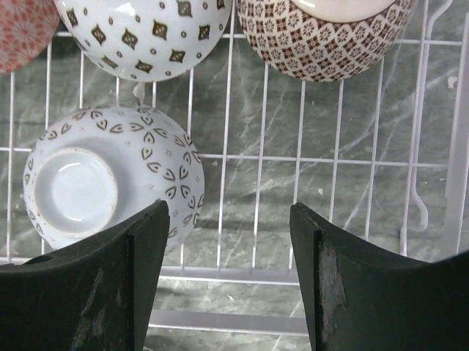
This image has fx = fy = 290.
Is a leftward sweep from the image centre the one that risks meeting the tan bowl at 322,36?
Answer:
no
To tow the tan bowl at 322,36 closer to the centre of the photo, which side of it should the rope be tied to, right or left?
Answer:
left
